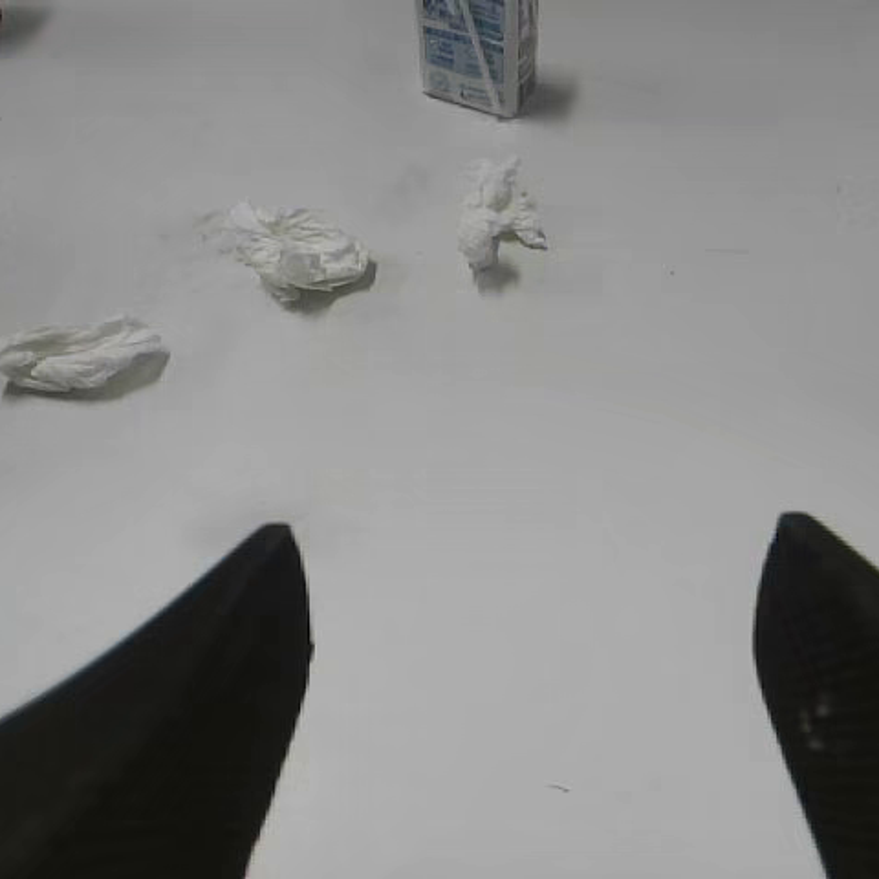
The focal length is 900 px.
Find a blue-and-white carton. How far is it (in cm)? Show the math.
Pixel: (478, 46)
Endpoints: (420, 59), (537, 59)
Size in pixels = 537 - 420 = 117 px
Actual size ≈ 6.9 cm
Depth = focal length * actual size / size in pixels = 900 * 6.9 / 117 = 53.1 cm
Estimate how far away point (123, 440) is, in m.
0.386
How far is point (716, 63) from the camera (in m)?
0.586
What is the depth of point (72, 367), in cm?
39.0
